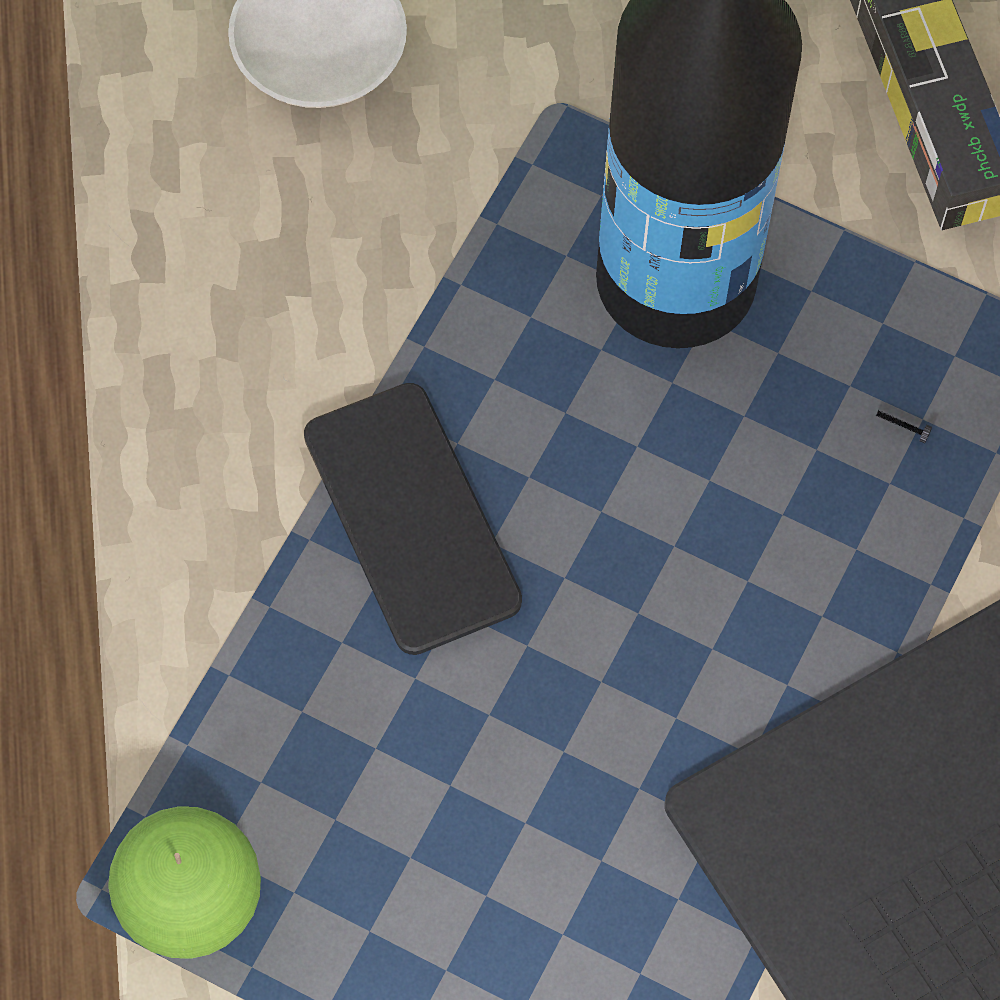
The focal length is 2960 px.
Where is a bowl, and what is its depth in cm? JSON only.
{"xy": [317, 47], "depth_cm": 166.6}
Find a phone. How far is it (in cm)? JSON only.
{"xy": [412, 518], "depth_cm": 154.2}
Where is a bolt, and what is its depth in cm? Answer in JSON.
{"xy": [907, 426], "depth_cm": 157.0}
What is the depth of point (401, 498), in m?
1.547
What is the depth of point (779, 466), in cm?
156.6
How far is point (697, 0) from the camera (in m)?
1.346
